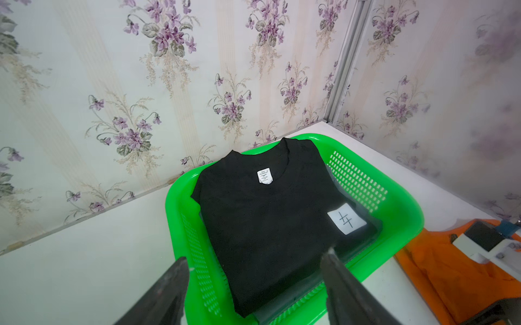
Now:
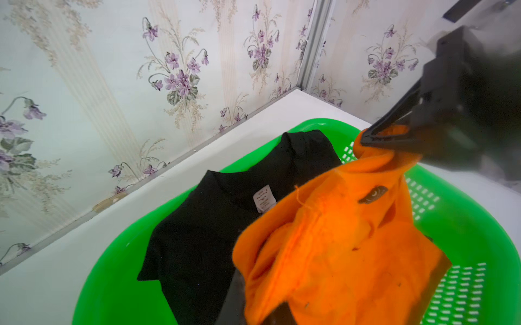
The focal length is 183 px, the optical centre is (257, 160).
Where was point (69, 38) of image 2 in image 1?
[180, 85]
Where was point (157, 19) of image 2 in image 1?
[224, 74]
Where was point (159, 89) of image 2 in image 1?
[218, 113]
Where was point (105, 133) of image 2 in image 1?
[184, 136]
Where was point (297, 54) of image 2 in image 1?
[324, 94]
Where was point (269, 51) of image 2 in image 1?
[298, 91]
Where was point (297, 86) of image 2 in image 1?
[324, 119]
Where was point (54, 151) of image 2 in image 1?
[159, 142]
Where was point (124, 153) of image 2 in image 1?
[191, 150]
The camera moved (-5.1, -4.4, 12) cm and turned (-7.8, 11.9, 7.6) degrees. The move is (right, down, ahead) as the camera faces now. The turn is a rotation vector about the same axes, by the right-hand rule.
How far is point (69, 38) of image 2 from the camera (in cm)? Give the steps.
In image 1: (180, 85)
Lens distortion: small, but non-square pixels can throw off triangulation
Estimated depth ≈ 19.2 cm
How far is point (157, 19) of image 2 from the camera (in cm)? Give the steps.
In image 1: (224, 74)
Lens distortion: small, but non-square pixels can throw off triangulation
Estimated depth ≈ 24.3 cm
